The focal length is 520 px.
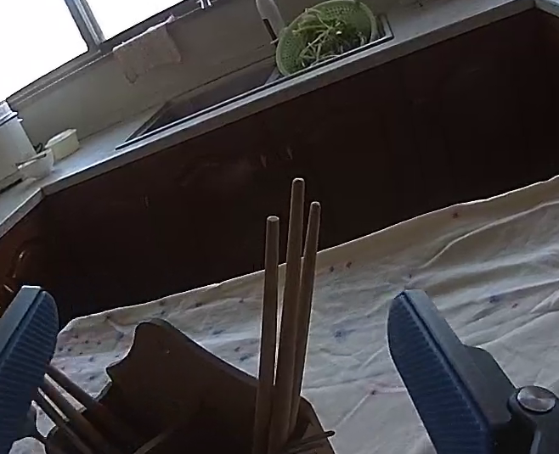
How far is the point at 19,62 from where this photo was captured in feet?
6.683

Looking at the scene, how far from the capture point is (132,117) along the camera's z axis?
1795 millimetres

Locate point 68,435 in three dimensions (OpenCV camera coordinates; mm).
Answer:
(-116, 124, 266)

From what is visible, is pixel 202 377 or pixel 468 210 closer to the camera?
pixel 202 377

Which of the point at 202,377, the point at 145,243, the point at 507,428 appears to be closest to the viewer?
the point at 507,428

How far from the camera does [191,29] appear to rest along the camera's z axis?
5.490 feet

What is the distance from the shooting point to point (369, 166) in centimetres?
126.2

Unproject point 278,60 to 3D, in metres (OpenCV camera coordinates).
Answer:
(0.001, -0.465, 1.419)

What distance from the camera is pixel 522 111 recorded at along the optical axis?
1.127m

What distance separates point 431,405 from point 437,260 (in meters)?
0.392

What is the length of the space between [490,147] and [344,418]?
98.8cm

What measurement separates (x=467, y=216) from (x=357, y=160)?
782 millimetres

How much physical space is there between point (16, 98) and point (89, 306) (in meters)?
1.036

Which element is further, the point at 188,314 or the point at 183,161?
the point at 183,161

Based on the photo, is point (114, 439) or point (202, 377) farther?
point (114, 439)

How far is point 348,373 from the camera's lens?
0.418 metres

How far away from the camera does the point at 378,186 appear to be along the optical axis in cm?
128.5

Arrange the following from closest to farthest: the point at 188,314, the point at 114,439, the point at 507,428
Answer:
the point at 507,428
the point at 114,439
the point at 188,314

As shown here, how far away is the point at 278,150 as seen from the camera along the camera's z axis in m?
1.272

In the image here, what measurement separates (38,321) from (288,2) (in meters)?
1.655

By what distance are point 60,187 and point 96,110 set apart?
1.902 ft

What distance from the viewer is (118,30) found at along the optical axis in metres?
1.924

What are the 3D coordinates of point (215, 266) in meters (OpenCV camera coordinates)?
(-0.180, 0.112, 1.479)
